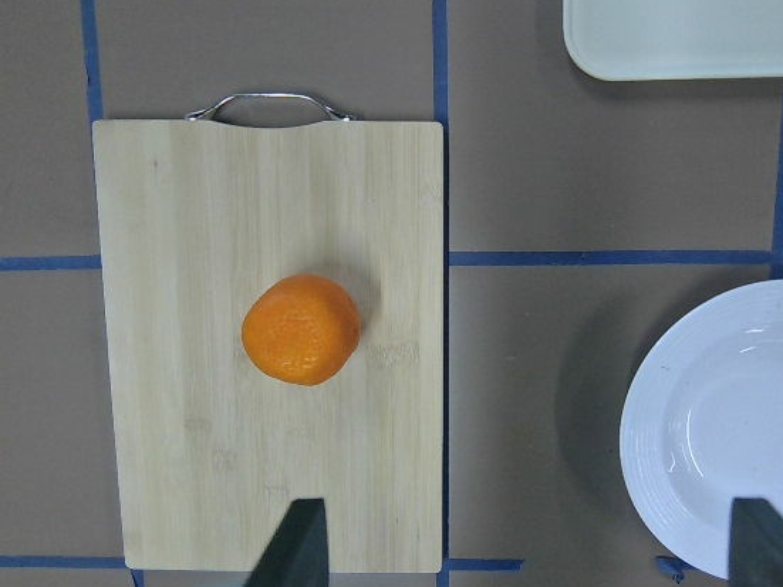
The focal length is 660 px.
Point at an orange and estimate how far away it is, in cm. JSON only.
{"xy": [301, 330], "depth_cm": 40.9}
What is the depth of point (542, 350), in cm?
48.8
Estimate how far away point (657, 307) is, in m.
0.483
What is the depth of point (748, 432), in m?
0.492
